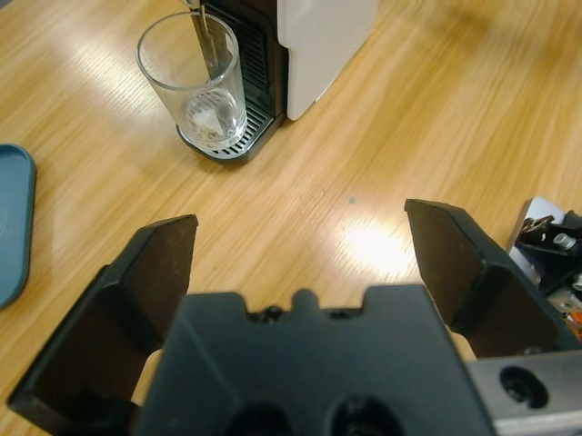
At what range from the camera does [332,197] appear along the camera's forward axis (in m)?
0.293

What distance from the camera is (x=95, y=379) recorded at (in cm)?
6.7

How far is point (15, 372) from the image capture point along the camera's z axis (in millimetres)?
225

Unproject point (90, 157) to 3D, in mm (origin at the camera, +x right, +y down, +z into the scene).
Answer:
(-217, -82, 282)

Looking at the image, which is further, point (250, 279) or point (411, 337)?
point (250, 279)

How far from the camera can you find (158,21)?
0.652ft

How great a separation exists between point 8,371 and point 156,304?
267 millimetres

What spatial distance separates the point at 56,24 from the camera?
32.4 cm

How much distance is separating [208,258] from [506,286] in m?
0.241

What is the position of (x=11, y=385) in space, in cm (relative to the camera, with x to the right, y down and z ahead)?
(-24.8, 13.0, 22.2)

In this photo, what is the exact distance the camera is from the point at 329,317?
5.3 cm

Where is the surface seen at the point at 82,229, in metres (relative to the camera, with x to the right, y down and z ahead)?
(-0.210, -0.006, 0.263)

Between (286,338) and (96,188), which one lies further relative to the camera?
(96,188)

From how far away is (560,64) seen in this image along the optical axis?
37.2 cm

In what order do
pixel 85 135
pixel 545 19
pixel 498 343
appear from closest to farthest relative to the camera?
pixel 498 343 < pixel 85 135 < pixel 545 19

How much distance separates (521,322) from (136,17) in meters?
0.476

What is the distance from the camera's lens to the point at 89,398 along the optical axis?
0.209 feet

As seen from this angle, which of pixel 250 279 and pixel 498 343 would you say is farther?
pixel 250 279

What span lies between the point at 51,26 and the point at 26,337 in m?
0.373

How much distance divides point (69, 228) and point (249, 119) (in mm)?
207

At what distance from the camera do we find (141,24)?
0.332m

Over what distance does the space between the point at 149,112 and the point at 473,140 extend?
0.380 m

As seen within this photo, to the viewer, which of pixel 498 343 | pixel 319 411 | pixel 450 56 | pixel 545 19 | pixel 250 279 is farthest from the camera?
pixel 545 19
